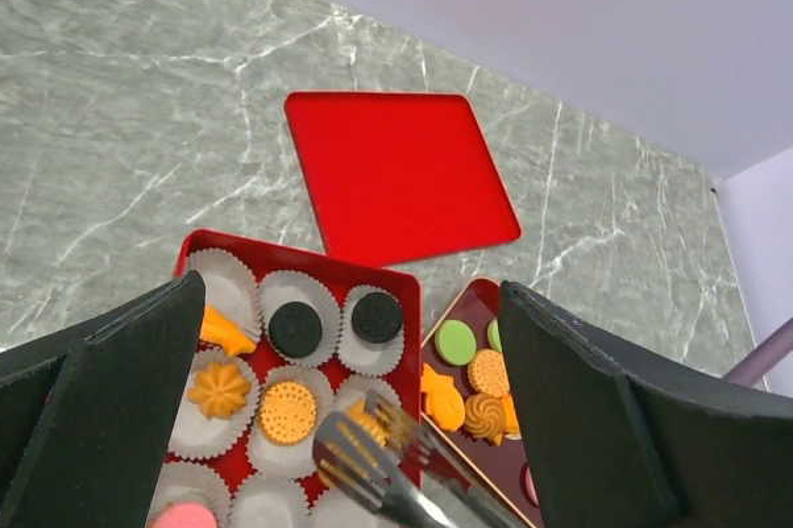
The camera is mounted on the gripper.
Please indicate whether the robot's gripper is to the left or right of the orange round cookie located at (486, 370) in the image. left
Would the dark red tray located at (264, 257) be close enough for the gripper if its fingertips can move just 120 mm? No.
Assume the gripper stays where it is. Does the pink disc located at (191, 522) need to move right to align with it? Yes.
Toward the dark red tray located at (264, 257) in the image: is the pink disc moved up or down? up
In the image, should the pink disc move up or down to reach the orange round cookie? up
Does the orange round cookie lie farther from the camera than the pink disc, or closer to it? farther
